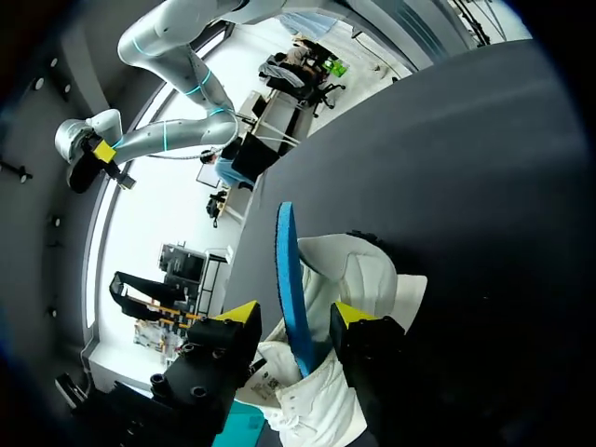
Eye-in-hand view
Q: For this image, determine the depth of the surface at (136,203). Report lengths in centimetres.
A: Roughly 225.1 cm from the viewpoint.
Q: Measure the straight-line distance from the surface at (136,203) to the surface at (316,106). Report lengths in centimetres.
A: Around 317.8 cm, point to point.
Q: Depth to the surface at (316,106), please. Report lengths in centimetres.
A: About 267.4 cm.
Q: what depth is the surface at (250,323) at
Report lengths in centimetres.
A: Around 9.6 cm.
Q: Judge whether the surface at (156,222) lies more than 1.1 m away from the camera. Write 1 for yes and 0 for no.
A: 1
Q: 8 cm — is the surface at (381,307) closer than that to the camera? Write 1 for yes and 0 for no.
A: 0
